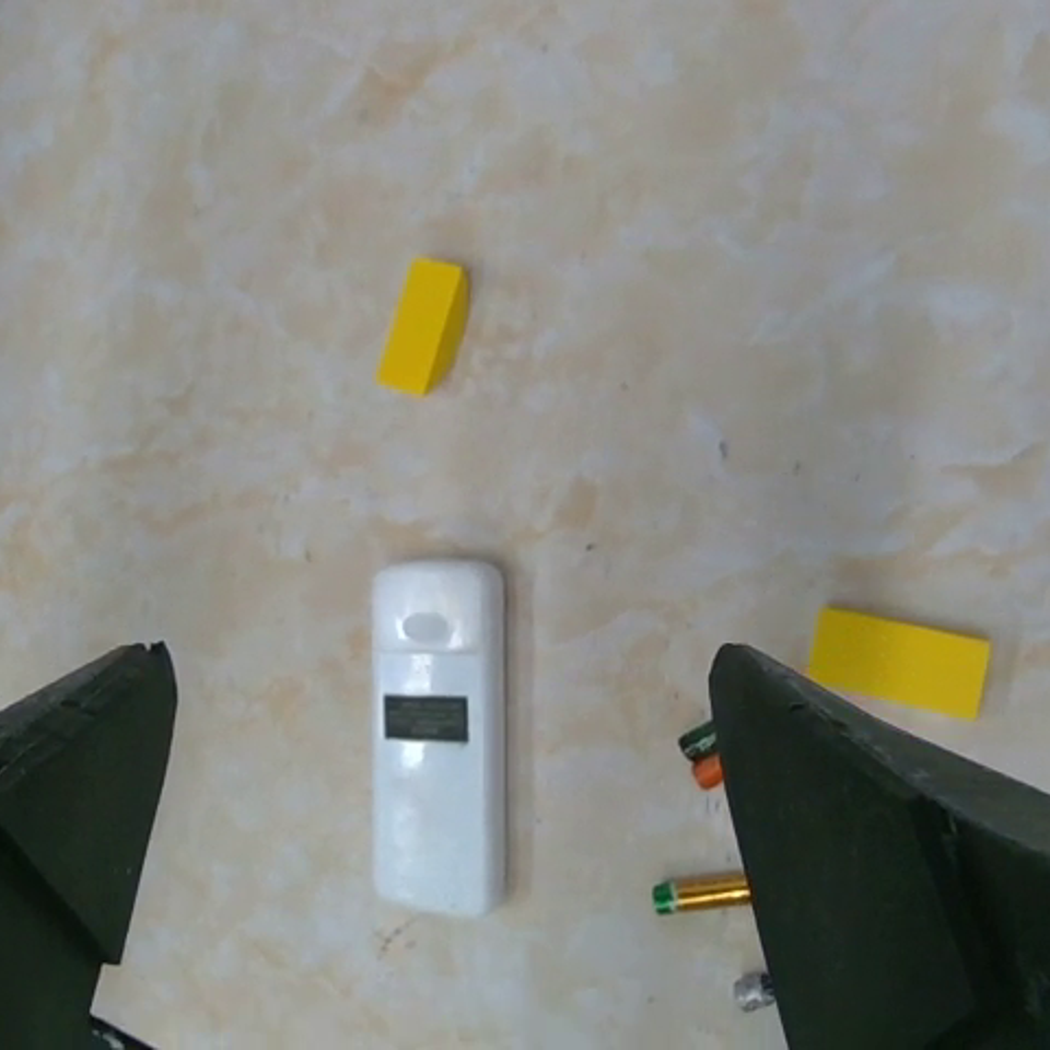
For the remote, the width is 2.1 in.
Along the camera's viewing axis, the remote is 14.1 in out.
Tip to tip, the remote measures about 5.2 in.
